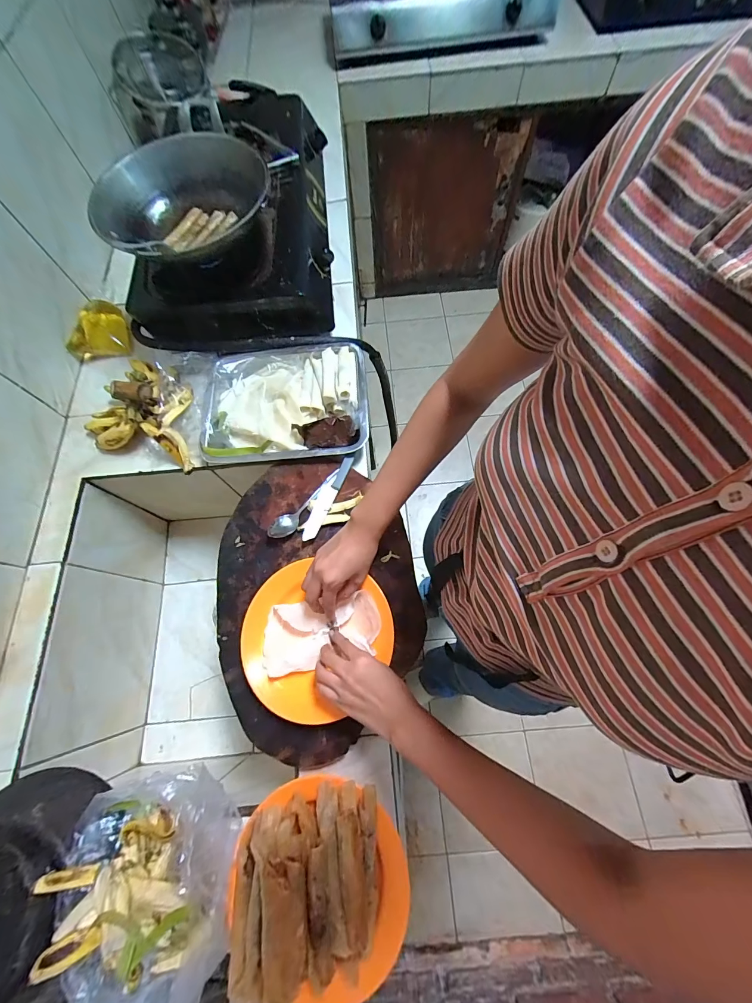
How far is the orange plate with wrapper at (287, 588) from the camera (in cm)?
50.4
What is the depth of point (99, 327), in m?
0.751
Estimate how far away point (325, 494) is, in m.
0.597
